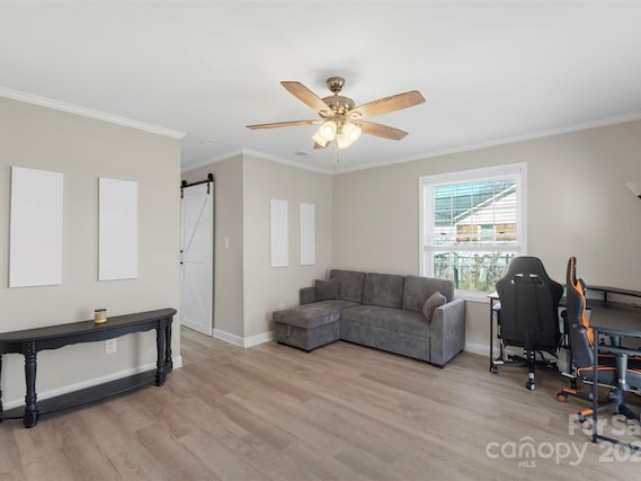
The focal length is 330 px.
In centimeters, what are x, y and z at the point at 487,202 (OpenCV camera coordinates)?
(209, -48, 411)

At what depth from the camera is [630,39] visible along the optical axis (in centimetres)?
198

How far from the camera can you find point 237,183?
14.6 feet

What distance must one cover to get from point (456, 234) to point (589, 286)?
1.49m

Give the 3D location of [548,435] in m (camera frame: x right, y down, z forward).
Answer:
(1.64, 1.40, 2.35)

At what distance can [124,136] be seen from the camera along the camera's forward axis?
3339mm

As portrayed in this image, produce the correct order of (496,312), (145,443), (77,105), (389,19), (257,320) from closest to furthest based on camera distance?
(389,19), (145,443), (77,105), (496,312), (257,320)

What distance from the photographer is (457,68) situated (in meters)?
2.32

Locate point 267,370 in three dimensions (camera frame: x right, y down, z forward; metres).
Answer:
(-0.58, 1.42, 3.61)

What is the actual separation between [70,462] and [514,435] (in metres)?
3.00

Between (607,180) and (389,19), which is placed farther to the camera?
(607,180)

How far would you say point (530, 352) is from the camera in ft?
10.3

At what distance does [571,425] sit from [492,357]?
4.19ft

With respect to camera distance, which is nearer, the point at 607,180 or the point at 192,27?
the point at 192,27

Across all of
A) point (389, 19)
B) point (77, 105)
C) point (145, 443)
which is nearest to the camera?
point (389, 19)

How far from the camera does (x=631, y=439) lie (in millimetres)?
2281

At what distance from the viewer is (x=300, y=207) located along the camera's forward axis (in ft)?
16.9

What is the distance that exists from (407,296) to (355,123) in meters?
2.72

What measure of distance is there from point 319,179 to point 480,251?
8.85 ft

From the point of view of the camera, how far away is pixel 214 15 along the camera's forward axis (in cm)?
180

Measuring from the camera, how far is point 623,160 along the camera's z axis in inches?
126

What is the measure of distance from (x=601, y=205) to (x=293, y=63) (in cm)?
333
